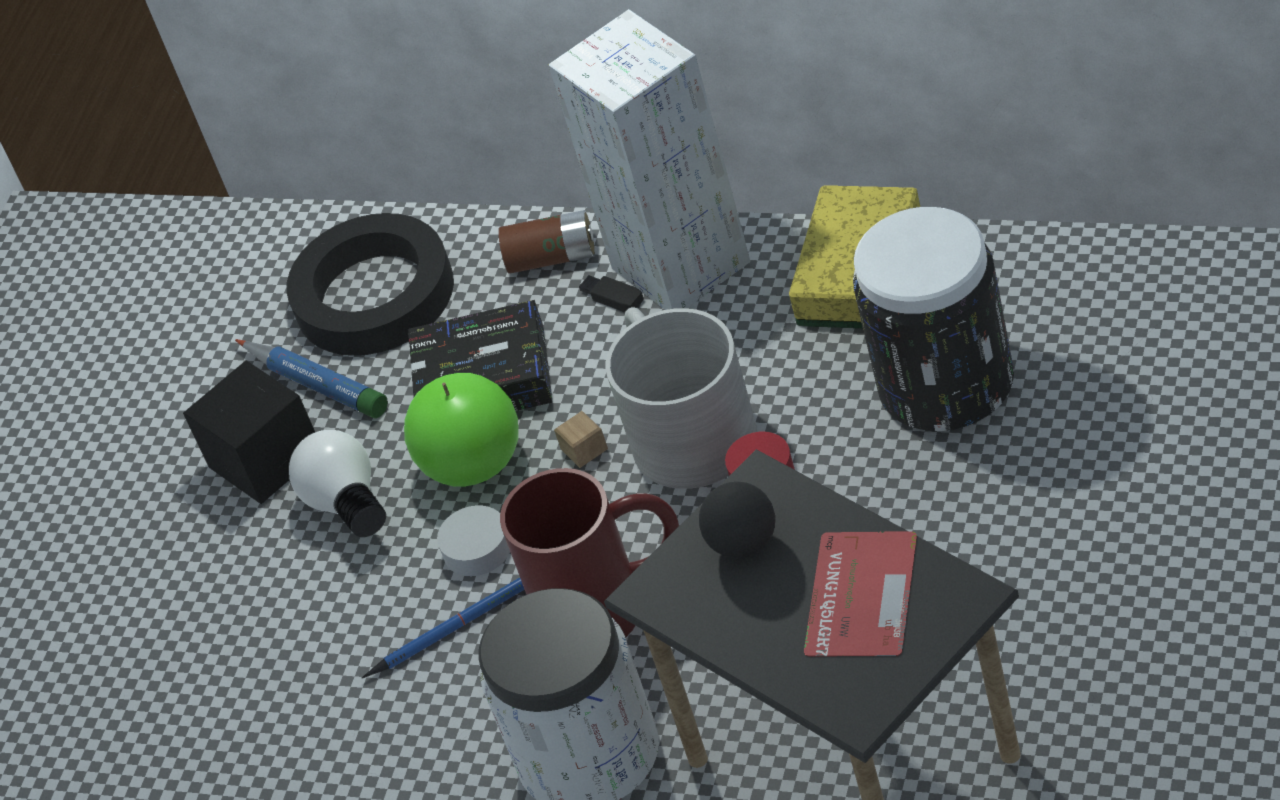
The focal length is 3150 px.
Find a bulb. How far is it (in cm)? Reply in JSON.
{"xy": [337, 480], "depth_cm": 202.7}
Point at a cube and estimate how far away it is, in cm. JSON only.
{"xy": [581, 439], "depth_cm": 203.3}
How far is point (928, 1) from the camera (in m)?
2.369
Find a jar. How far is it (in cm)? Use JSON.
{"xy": [932, 319], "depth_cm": 192.2}
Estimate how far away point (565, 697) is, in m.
1.782
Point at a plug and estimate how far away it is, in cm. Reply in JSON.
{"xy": [612, 293], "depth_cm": 213.5}
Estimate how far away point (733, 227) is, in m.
2.111
